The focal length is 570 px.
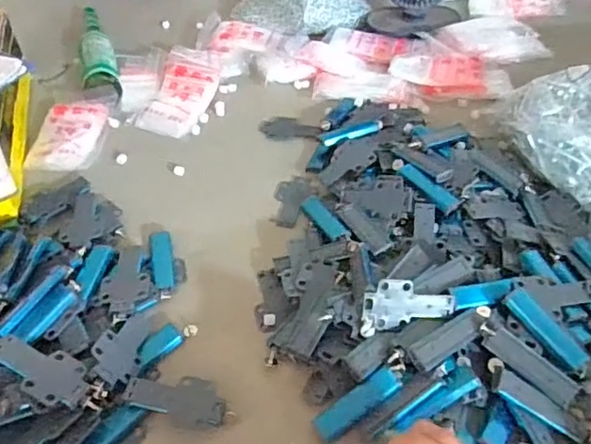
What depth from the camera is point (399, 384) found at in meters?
0.444

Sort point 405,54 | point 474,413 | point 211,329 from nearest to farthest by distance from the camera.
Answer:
1. point 474,413
2. point 211,329
3. point 405,54

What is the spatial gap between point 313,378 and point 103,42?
22.35 inches

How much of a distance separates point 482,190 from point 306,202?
0.618 ft

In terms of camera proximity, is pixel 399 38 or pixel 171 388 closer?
pixel 171 388

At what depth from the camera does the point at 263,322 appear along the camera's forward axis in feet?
1.685

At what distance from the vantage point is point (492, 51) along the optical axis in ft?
2.700

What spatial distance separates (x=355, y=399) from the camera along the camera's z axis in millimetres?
448

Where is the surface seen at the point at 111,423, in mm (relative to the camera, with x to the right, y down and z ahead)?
(-143, 157, 445)

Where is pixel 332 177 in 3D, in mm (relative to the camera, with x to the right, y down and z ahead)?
(41, -50, 634)

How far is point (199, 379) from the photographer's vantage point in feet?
1.558

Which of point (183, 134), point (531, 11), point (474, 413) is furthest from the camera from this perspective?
point (531, 11)

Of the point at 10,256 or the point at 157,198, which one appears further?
the point at 157,198

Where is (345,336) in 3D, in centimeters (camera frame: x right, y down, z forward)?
(4.2, 9.6, 48.2)

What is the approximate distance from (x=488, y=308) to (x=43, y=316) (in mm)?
374

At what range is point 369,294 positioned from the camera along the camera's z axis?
0.468 m

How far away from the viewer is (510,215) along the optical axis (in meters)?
0.589

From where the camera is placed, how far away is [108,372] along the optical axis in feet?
1.496

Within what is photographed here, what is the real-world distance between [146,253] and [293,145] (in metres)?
0.233

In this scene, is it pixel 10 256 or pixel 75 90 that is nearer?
pixel 10 256

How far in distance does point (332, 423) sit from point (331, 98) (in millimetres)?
446

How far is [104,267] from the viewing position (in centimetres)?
54.8

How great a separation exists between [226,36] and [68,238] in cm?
42.9
